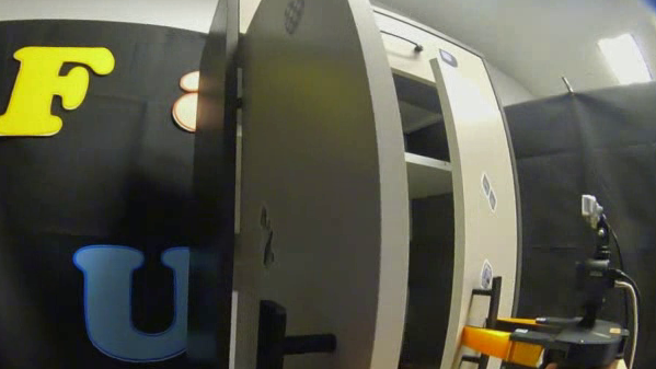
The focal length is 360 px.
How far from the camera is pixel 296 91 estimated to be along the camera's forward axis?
0.255 meters

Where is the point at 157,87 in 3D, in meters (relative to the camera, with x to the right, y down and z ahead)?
(-0.410, -0.303, 0.794)

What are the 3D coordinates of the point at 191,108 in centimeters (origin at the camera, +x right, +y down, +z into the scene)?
(-33.1, -22.9, 82.8)

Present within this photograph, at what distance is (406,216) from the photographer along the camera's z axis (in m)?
0.154

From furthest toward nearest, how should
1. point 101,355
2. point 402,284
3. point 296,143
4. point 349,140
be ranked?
point 101,355
point 296,143
point 349,140
point 402,284

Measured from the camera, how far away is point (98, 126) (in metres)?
0.672

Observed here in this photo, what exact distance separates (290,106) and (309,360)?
201 millimetres

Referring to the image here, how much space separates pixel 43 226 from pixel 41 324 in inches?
9.64

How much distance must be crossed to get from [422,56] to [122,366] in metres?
0.950

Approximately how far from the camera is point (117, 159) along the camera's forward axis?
68.0cm

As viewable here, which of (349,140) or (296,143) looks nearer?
(349,140)

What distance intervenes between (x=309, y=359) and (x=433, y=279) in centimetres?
61.6

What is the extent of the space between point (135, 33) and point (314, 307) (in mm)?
987

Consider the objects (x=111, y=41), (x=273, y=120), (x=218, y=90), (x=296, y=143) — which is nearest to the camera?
(x=296, y=143)

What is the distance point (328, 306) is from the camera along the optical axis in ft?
0.585

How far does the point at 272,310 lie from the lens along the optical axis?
0.151 meters

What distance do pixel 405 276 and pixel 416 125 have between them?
0.715 m

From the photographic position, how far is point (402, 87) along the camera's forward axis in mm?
613

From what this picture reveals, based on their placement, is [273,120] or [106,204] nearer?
[273,120]

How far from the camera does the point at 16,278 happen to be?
470mm

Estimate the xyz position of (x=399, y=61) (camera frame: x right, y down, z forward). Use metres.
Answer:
(0.139, -0.245, 0.581)

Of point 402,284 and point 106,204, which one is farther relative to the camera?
point 106,204

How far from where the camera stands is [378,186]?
154 mm
